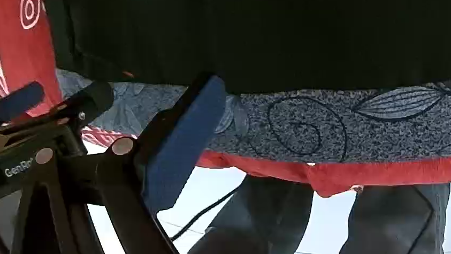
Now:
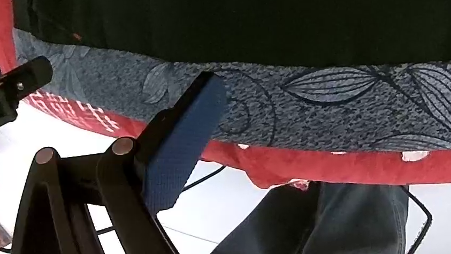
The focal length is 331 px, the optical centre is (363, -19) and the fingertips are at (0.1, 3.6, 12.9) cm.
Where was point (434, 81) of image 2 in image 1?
out of view
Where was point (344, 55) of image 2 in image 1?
[412, 76]
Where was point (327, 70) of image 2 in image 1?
[396, 91]
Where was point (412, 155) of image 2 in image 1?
out of view
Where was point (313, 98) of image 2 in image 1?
[383, 116]
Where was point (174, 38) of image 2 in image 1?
[238, 70]
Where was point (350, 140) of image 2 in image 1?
[418, 149]
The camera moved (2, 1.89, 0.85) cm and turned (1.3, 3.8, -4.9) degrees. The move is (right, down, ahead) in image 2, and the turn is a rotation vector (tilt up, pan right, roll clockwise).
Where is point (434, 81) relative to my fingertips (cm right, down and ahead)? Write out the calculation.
Same point in image 1: out of view, so can't triangulate
Depth ≈ 16.3 cm
Right of the camera ≈ 3.6 cm
Down from the camera ≈ 5.2 cm
From the fingertips = (right, down, depth) - fingertips = (3.6, 5.2, 16.3) - (0.1, 3.6, 12.9) = (3.5, 1.6, 3.4) cm
Between the fingers? no
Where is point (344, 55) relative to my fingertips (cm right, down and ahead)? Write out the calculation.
Same point in image 1: (412, 76)
Lens distortion: small
Corrected for the turn = (412, 76) rotated by (-1.3, -3.8, 4.9) degrees = (381, 86)
Parallax in x = 381 - 344 = 37 px
Pixels from centre = 381 - 363 = 18 px
Depth = (focal length · move right - pixels from centre · move ahead) / parallax = (331 · 2 - 18 · 0.85) / 37 = (662 - 15.3) / 37 = 646.7 / 37 = 17.5 cm
Right of the camera = (x - centre x) · depth / focal length = (344 - 363) · 17.5 / 331 = -1.0 cm
Down from the camera = (y - centre y) · depth / focal length = (55 - (-19)) · 17.5 / 331 = 3.9 cm
From the fingertips = (right, down, depth) - fingertips = (-1.0, 3.9, 17.5) - (0.1, 3.6, 12.9) = (-1.1, 0.3, 4.6) cm
Between the fingers? no
